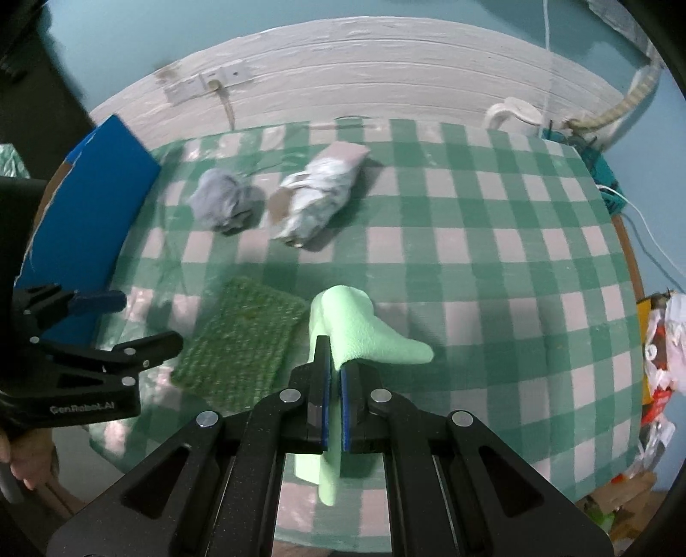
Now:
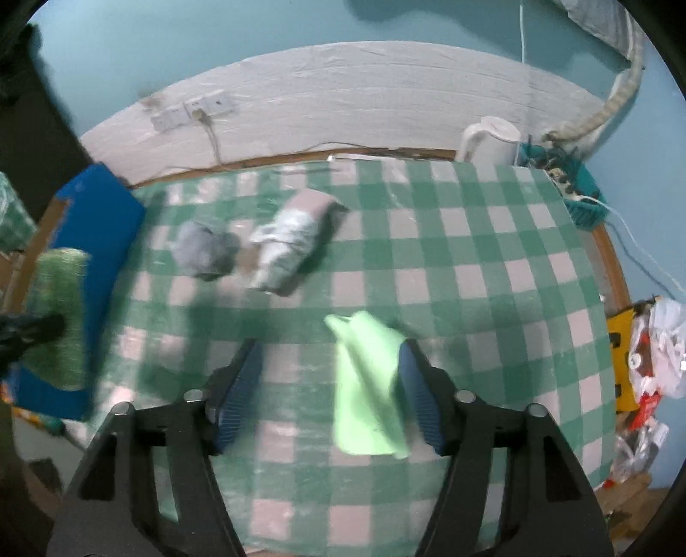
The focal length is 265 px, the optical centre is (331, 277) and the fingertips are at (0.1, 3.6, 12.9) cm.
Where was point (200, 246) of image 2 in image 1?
[222, 194]
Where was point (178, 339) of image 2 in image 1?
[191, 299]
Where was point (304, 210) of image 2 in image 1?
[339, 159]
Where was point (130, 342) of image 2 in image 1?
[137, 303]
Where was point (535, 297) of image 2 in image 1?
[571, 266]
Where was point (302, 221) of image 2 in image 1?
[336, 169]
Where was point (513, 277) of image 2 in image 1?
[550, 244]
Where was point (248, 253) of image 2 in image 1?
[277, 199]
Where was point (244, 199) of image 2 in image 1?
[269, 153]
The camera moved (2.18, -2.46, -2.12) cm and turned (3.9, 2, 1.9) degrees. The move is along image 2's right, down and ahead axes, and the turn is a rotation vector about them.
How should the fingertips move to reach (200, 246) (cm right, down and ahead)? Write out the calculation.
In image 1: (222, 194)
Lens distortion: too large to triangulate
Depth ~ 23.1 cm
Right of the camera ~ -12.6 cm
Down from the camera ~ -3.0 cm
From the fingertips = (right, down, depth) - fingertips = (-12.6, -3.0, 23.1) - (0.1, 3.6, 12.9) = (-12.7, -6.6, 10.2) cm
Between the fingers? no
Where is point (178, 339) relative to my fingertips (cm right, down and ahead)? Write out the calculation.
In image 1: (191, 299)
Lens distortion: too large to triangulate
Depth ~ 23.1 cm
Right of the camera ~ -15.5 cm
Down from the camera ~ 6.3 cm
From the fingertips = (right, down, depth) - fingertips = (-15.5, 6.3, 23.1) - (0.1, 3.6, 12.9) = (-15.6, 2.7, 10.2) cm
Between the fingers? no
